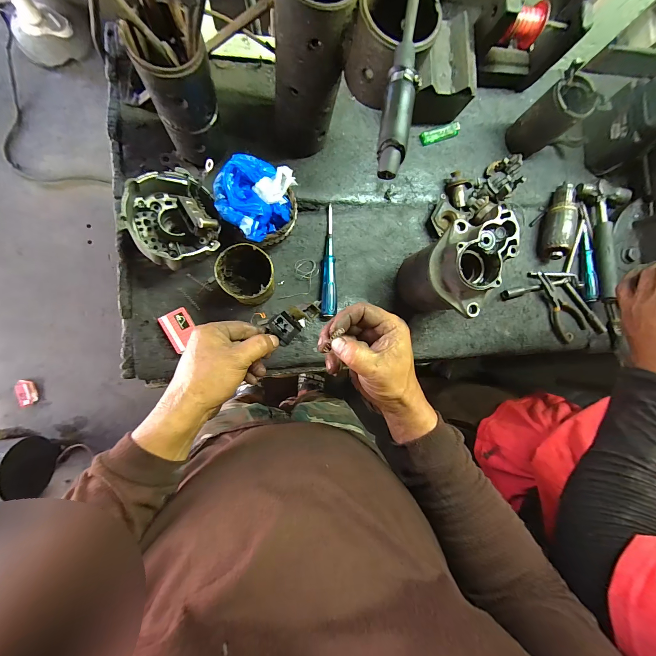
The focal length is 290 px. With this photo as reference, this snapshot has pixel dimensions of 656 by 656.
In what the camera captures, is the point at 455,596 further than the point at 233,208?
No

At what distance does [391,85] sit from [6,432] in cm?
169.5

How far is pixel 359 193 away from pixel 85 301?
1.29 meters

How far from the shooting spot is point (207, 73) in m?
0.34

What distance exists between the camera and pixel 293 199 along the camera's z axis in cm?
45.4

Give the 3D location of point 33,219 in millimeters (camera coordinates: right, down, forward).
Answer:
(-1210, -445, 1185)

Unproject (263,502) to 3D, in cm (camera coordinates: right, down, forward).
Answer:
(-5.1, 13.8, 22.7)

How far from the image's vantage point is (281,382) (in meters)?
1.24

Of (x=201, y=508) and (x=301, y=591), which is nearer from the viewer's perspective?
(x=301, y=591)

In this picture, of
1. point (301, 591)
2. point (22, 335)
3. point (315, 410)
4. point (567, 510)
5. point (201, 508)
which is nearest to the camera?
point (301, 591)

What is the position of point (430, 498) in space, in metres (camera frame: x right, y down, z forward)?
(0.108, 0.181, 0.304)

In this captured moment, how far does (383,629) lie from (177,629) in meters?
0.12

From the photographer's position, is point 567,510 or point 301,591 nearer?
point 301,591

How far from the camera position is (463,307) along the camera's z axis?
0.41m

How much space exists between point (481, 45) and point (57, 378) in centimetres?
164.5

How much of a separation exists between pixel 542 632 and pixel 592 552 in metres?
0.13

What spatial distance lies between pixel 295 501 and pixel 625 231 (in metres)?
0.78

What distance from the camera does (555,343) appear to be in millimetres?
568

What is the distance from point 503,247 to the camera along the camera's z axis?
1.288ft

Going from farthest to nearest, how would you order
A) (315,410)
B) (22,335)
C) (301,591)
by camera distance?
(22,335) > (315,410) > (301,591)

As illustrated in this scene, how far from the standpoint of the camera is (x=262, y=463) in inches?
10.50

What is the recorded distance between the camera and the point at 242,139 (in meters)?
0.46

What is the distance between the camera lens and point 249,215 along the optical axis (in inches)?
16.20
